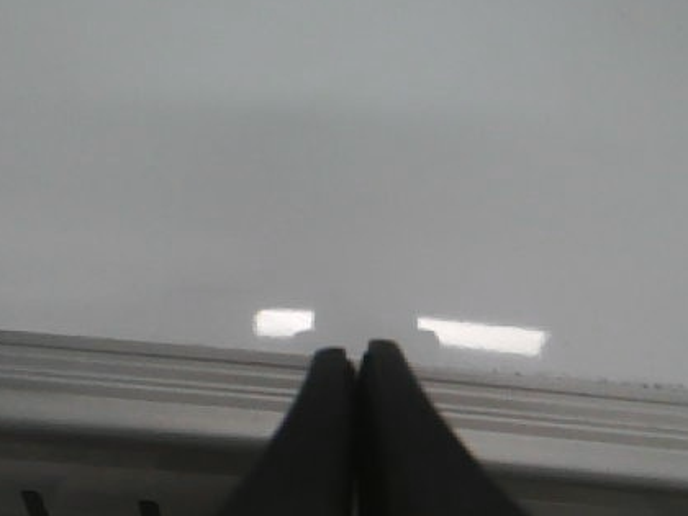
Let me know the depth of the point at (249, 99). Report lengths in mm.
181 millimeters.
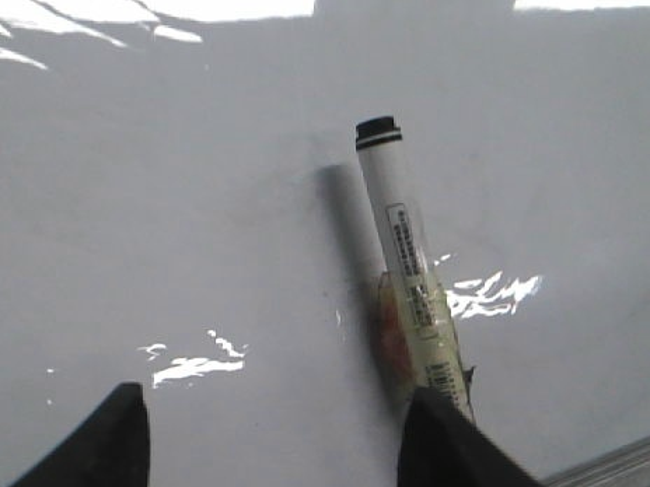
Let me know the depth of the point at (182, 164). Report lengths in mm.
207 millimeters.
